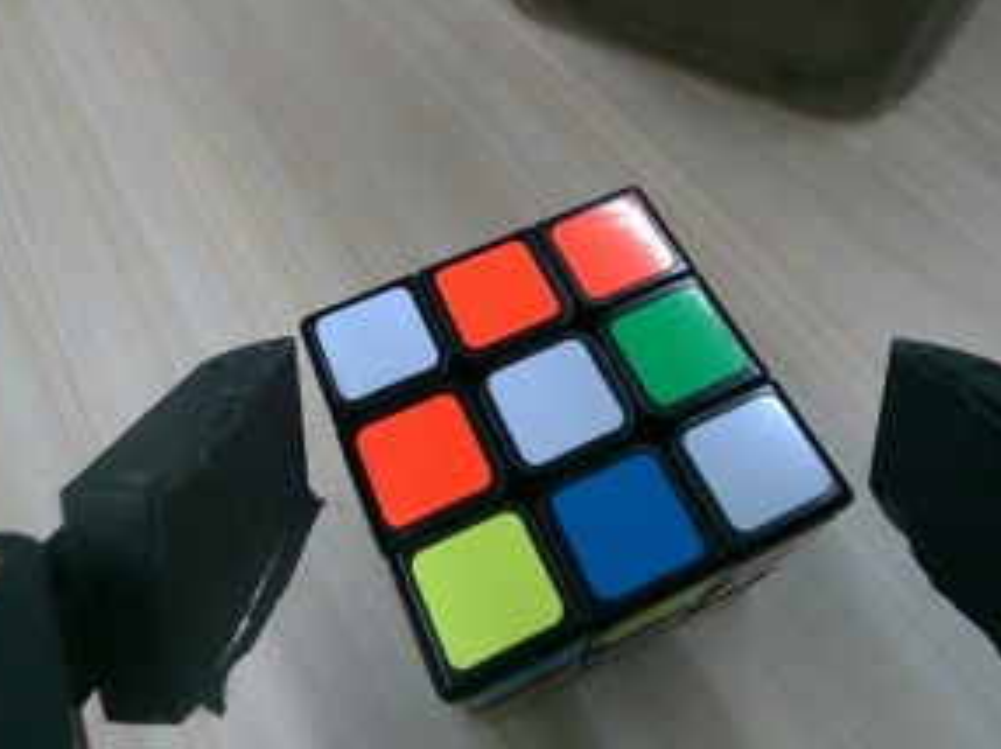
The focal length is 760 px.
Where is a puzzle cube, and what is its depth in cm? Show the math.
Location: (575, 435)
Endpoints: (367, 525), (762, 362)
Size in the image = sqrt((762 - 367)^2 + (525 - 362)^2) = 427 px
True size ≈ 5.5 cm
Depth = focal length * true size / size in the image = 760 * 5.5 / 427 = 9.8 cm
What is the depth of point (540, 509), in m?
0.093
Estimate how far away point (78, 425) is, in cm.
16.5
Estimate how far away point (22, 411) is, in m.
0.167
